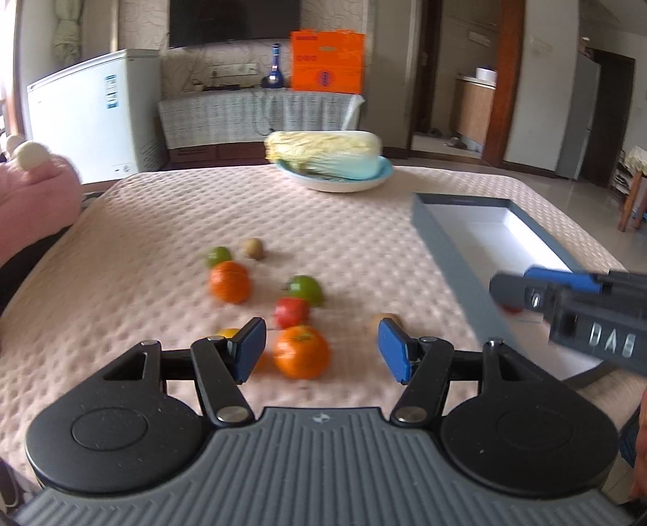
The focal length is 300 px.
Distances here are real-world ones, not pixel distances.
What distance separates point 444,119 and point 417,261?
3627mm

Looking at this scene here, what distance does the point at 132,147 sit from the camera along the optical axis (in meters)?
1.401

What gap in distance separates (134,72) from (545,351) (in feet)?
6.475

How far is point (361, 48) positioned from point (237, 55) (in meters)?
0.898

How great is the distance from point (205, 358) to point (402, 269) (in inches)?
10.43

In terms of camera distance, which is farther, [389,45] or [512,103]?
[512,103]

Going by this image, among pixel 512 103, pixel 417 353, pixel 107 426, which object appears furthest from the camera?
pixel 512 103

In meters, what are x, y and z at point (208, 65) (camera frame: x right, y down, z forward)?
(-0.806, -1.327, 1.715)

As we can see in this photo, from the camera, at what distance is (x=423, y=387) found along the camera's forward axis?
0.232 ft

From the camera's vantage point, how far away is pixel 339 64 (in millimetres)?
1467

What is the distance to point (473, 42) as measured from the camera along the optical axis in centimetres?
263.5

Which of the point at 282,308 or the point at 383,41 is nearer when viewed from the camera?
the point at 282,308

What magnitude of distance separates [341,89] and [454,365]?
1786mm

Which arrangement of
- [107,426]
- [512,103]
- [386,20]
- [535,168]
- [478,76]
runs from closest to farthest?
[107,426] → [386,20] → [512,103] → [535,168] → [478,76]

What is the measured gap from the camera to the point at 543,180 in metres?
2.390

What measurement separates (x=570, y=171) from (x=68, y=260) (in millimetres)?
3979

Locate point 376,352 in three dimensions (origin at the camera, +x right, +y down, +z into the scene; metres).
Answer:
(0.043, 0.078, 0.228)

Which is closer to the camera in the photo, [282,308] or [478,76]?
[282,308]

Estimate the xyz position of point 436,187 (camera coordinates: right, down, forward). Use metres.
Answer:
(0.212, -0.122, 0.524)

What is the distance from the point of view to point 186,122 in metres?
1.579

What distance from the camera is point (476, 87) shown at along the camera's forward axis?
2.605 meters

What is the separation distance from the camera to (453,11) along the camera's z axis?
240.4 centimetres

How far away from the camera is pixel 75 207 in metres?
0.333
